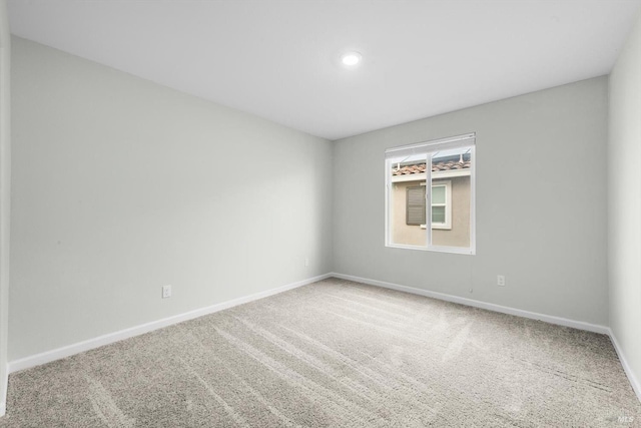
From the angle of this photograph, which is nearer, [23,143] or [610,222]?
[23,143]

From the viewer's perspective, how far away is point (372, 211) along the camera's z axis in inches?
167

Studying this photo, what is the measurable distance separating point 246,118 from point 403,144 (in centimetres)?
213

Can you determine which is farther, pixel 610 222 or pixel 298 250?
pixel 298 250

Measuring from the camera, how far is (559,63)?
2.32m

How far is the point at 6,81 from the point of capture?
67.7 inches

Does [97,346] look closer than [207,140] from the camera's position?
Yes

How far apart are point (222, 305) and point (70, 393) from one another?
1512 millimetres

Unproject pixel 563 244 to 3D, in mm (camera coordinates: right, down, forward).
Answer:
(2381, 295, 2721)

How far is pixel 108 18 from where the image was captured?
1794mm

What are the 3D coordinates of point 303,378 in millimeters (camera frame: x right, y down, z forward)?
(-112, 1117, 1888)

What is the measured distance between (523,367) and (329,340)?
147cm

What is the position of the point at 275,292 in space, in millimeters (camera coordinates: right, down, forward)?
(-606, 1063, 3775)

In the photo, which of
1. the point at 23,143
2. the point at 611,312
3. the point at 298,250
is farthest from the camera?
the point at 298,250

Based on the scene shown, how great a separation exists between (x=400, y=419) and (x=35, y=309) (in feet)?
8.47

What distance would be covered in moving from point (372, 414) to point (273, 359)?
0.87 meters

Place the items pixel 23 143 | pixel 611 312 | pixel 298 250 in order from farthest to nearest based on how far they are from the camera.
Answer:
pixel 298 250 > pixel 611 312 > pixel 23 143

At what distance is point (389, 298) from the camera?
3.58m

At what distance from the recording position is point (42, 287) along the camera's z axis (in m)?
2.04

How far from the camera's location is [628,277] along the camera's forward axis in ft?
6.42

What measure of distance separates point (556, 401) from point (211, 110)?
3.74 metres

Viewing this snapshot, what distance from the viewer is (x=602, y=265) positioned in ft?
8.31

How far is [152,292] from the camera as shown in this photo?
263 cm
